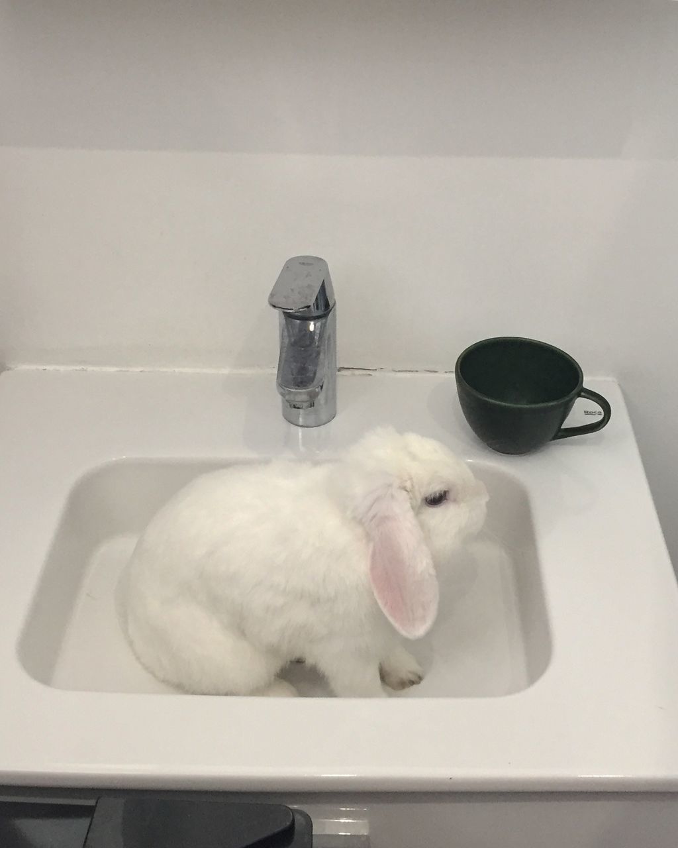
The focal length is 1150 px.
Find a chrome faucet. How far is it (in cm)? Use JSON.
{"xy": [306, 341], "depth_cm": 89.5}
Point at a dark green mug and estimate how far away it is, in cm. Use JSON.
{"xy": [522, 393], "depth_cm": 99.9}
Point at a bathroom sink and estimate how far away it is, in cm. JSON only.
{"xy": [134, 489], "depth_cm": 96.4}
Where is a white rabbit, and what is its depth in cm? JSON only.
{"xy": [301, 568], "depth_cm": 82.3}
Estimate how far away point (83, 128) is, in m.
0.90
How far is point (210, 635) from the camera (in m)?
0.84
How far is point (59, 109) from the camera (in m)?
0.89
